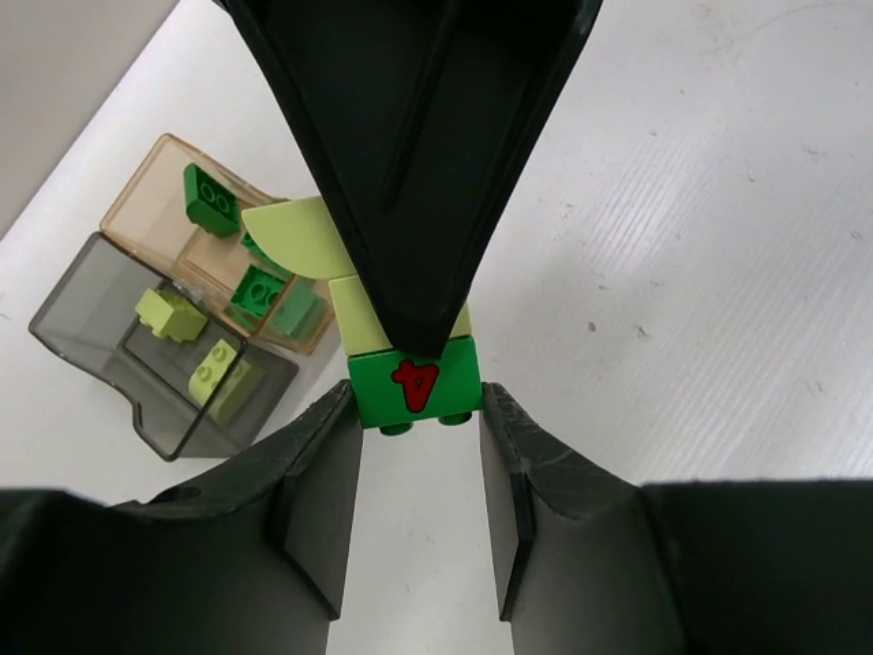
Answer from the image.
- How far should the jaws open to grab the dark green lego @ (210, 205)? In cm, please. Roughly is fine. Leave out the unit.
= 5
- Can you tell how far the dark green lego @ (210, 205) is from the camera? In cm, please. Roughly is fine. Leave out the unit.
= 38
